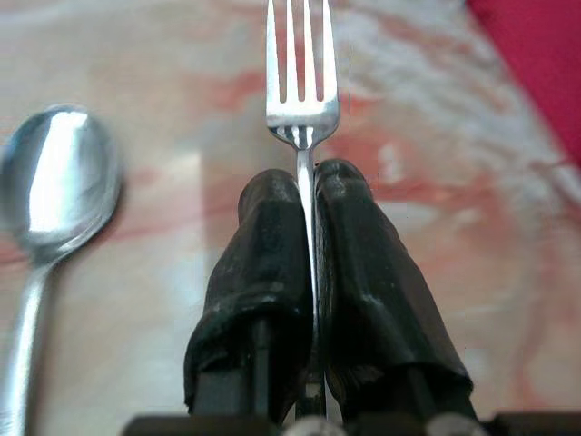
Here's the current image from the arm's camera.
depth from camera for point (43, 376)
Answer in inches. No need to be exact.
Approx. 4 inches
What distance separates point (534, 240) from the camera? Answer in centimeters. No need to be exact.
Approx. 16 centimeters
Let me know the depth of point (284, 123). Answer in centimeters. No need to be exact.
Approx. 12 centimeters
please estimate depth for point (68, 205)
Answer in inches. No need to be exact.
Approx. 5 inches
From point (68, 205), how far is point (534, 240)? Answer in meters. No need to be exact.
Approx. 0.19 meters
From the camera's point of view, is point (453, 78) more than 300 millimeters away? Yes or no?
No
